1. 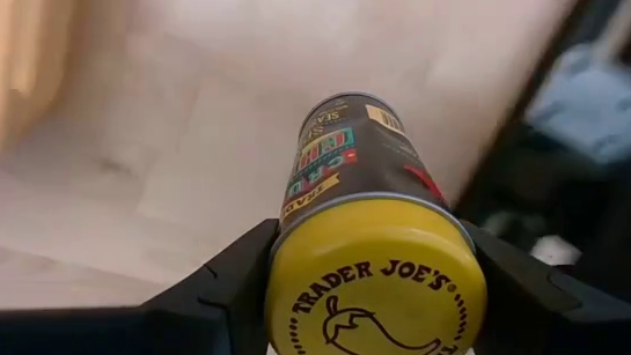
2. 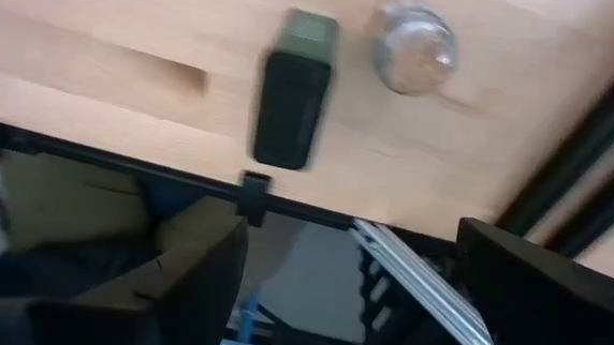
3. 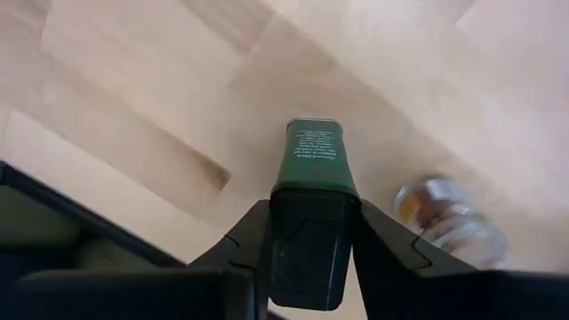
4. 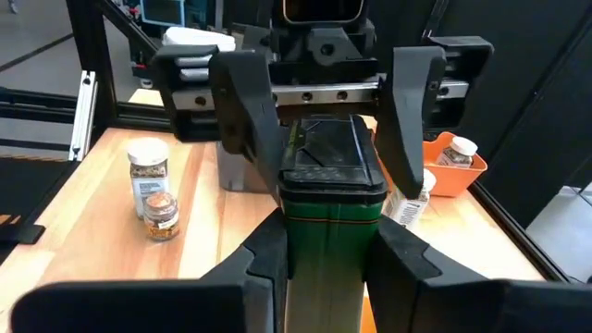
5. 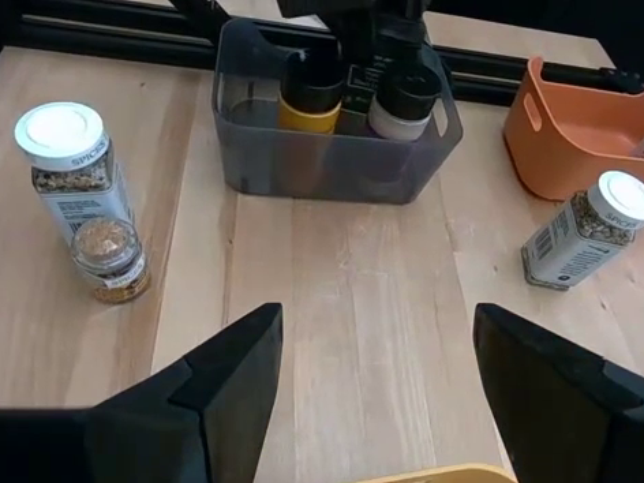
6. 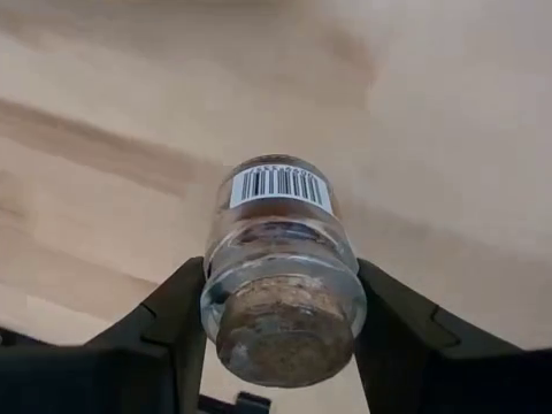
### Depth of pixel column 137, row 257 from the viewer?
It's 9.1 inches away.

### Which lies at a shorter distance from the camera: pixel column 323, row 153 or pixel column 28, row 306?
The closer one is pixel column 323, row 153.

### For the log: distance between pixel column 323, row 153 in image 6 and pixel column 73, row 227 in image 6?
Around 6.4 inches.

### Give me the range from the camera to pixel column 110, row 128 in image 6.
Pixel column 110, row 128 in image 6 sits about 7.7 inches away.

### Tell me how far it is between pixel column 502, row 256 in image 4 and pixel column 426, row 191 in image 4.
Best guess: 7.7 inches.

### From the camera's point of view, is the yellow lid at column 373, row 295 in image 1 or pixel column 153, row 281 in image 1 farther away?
The farther one is pixel column 153, row 281 in image 1.

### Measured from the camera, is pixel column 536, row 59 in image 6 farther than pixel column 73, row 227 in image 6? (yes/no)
no

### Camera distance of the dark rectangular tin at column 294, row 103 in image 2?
The dark rectangular tin at column 294, row 103 in image 2 sits about 6.0 inches away.

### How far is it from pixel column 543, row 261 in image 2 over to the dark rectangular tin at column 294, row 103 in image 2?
Best guess: 4.3 inches.

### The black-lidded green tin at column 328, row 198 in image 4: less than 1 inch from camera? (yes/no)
no

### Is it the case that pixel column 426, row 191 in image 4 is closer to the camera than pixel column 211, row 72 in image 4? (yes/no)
no

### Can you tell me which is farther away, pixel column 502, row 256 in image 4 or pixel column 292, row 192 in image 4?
Pixel column 502, row 256 in image 4 is the more distant one.

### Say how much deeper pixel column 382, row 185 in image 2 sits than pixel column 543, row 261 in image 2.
About 8.2 inches further away.

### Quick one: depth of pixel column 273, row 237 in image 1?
Maybe 3.6 inches.

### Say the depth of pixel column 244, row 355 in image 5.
Somewhere near 3.0 inches.

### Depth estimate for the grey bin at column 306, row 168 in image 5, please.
13.9 inches, roughly.

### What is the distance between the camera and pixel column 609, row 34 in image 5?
It's roughly 42.6 inches from the lens.

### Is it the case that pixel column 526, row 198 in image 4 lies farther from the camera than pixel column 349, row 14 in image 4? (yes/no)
yes

